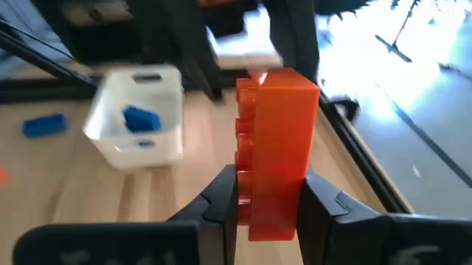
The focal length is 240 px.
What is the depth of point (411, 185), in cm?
143.6
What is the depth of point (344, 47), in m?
2.853
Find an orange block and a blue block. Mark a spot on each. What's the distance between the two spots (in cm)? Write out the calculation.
Orange block: pixel (277, 106), depth ≈ 7.7 cm
Blue block: pixel (49, 124), depth ≈ 44.6 cm
Gap across the image ≈ 37.2 cm
Depth gap = 44.6 - 7.7 = 36.9 cm
Total distance = √(gap across the image² + depth gap²) = √(37.2² + 36.9²) = 52.4 cm
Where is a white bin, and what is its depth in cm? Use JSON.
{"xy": [143, 87], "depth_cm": 51.6}
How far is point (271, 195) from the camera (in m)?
0.089
